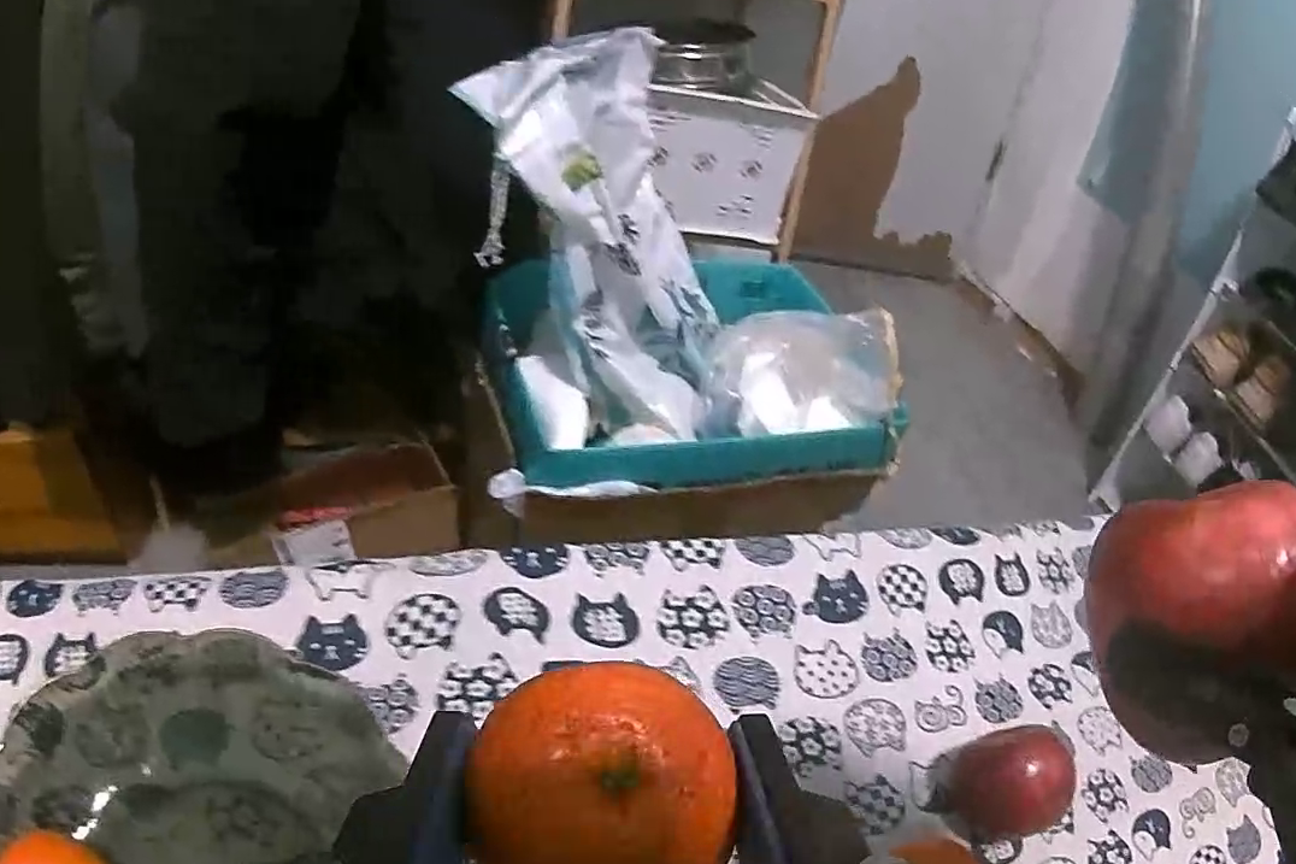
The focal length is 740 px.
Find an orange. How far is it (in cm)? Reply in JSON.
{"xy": [602, 768], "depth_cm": 9.7}
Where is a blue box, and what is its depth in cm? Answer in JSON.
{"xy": [736, 289], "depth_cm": 77.9}
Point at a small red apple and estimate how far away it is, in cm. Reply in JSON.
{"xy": [1011, 783], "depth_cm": 32.9}
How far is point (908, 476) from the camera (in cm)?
121.6
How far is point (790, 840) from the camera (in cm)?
8.6
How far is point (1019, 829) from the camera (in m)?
0.332
